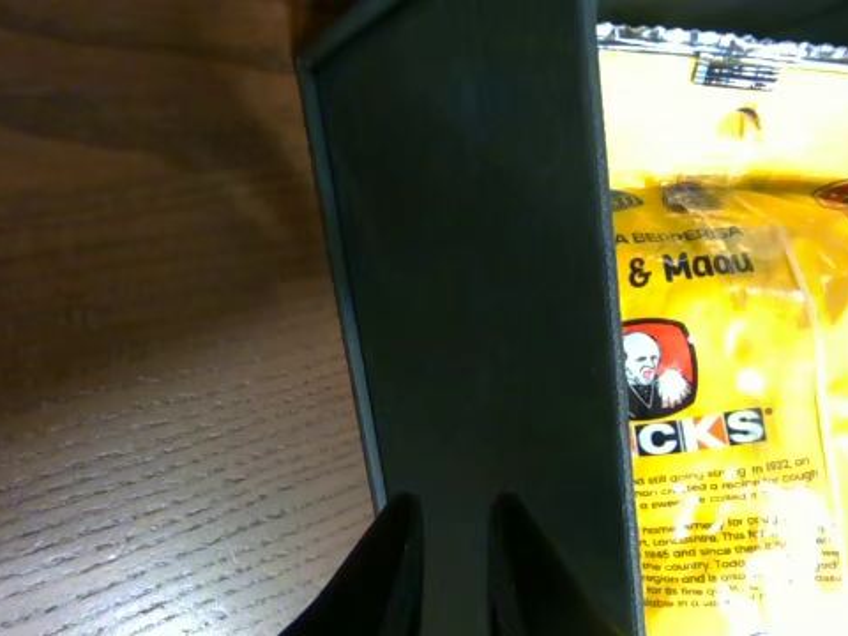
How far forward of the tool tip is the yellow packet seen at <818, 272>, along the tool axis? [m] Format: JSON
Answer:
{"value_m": 0.028}
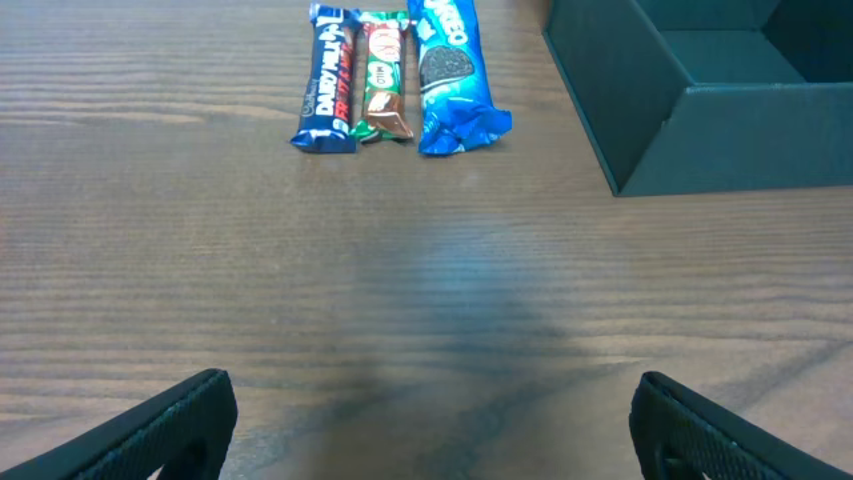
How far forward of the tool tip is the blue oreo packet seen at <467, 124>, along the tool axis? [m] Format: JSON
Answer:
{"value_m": 0.189}
